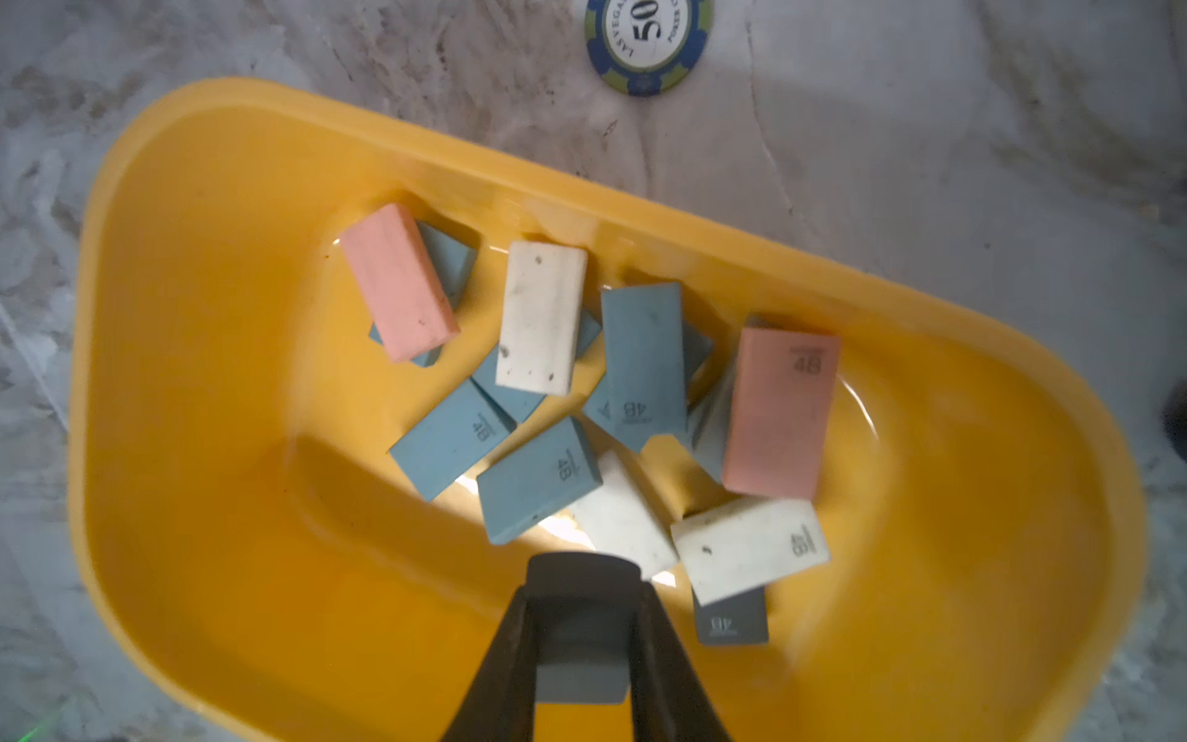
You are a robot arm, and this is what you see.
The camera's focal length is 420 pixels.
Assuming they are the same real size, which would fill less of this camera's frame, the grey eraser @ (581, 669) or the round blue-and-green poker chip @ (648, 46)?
the round blue-and-green poker chip

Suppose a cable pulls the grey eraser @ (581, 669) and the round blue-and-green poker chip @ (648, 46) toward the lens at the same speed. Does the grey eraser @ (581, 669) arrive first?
yes

